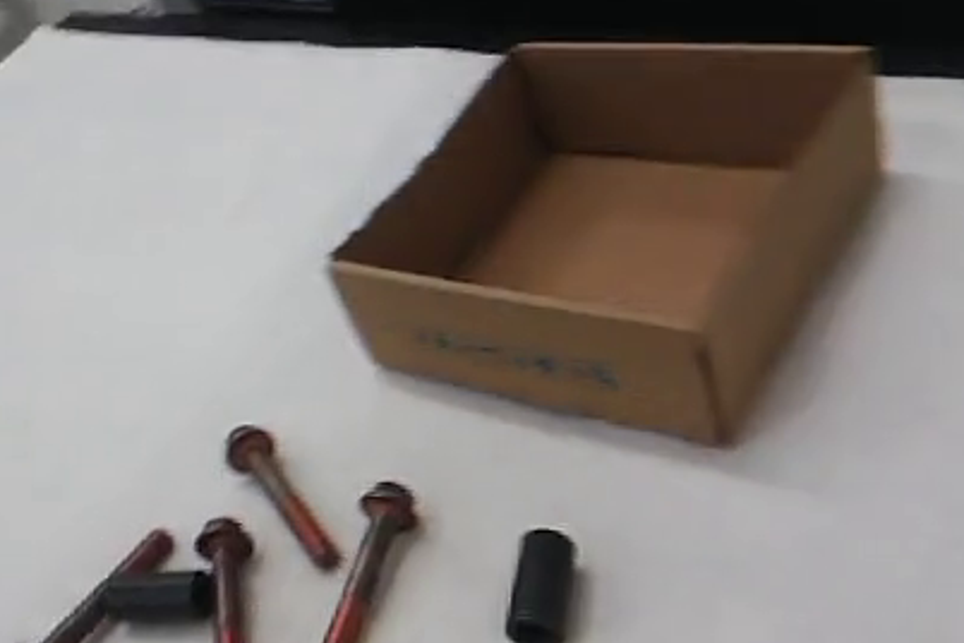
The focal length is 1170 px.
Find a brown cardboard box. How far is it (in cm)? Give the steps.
Location: (610, 245)
Edges: (423, 165), (835, 257)
Span in the image = √((835 − 423)² + (257 − 165)²) = 422 px
Actual span ≈ 16.7 cm
Distance from the camera = focal length × actual span / span in the image = 1170 × 16.7 / 422 = 46.3 cm
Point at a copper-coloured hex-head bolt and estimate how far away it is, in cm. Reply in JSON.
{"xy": [226, 545], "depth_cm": 40.0}
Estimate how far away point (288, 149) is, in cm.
58.0
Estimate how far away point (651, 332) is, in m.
0.352
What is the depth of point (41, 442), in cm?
48.6
